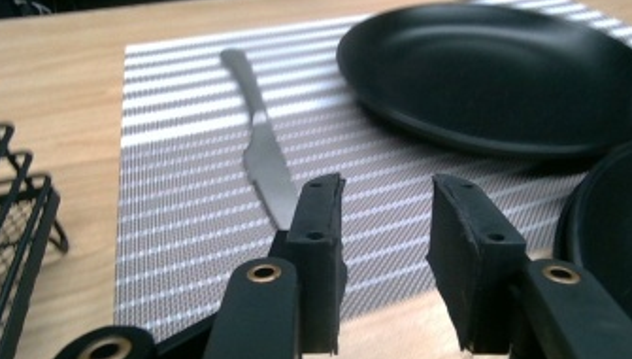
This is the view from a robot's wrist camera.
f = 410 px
### what is distance between the spot at pixel x=404, y=273 and the spot at pixel x=304, y=4
(Unit: cm) Format: JSON
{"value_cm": 34.0}

### what is distance between the spot at pixel x=512, y=299 and the spot at pixel x=336, y=199
(Unit: cm) Format: JSON
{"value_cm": 4.0}

### what is distance between the spot at pixel x=210, y=131 and the spot at pixel x=593, y=280
(Unit: cm) Format: JSON
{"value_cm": 23.0}

### Is the camera closer to the spot at pixel x=512, y=299 than to the spot at pixel x=304, y=4? Format: JSON
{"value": true}

